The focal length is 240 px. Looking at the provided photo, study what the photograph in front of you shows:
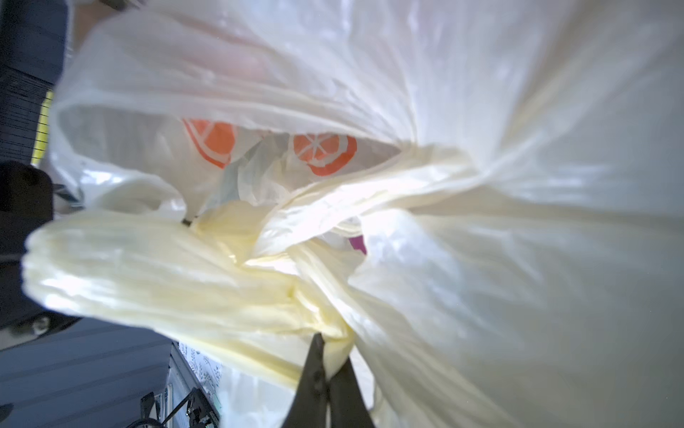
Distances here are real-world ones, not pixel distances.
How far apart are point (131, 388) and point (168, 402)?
0.311 feet

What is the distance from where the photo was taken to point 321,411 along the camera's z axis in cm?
6.0

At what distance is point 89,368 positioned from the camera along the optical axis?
0.541m

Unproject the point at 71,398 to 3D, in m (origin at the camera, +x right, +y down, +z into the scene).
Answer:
(-0.565, 0.390, 0.522)

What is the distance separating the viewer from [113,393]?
1.881 ft

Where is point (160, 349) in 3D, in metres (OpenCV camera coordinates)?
(-0.451, 0.352, 0.640)

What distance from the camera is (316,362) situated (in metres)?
0.074

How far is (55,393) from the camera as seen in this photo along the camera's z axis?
1.654 ft

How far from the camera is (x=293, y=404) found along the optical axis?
0.061 metres

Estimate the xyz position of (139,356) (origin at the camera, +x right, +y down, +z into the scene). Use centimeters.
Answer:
(-48.2, 35.1, 60.6)

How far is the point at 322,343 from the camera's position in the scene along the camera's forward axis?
8.3 cm

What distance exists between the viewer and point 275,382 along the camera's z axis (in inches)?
3.68

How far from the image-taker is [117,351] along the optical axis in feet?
1.884
